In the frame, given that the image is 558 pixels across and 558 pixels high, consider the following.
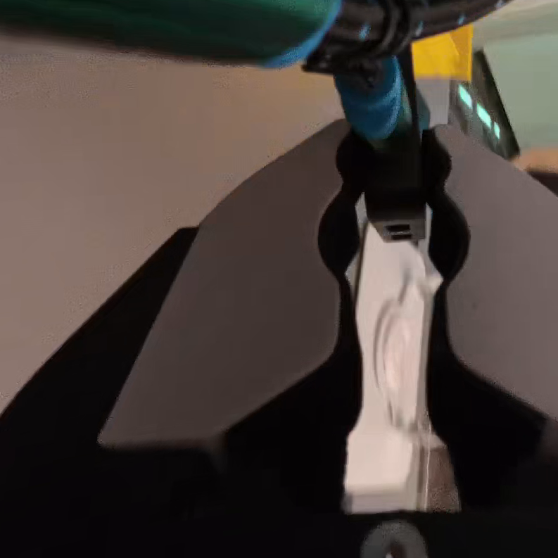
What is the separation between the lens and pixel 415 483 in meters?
0.614

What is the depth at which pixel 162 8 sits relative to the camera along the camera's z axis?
0.042 meters

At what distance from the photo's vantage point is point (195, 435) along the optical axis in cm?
7.2

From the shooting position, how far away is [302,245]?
94 mm

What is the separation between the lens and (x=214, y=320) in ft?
0.278

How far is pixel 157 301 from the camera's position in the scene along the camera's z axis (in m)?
0.089

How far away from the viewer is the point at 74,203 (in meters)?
0.262

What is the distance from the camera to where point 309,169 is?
0.359ft

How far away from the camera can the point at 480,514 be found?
0.185 feet
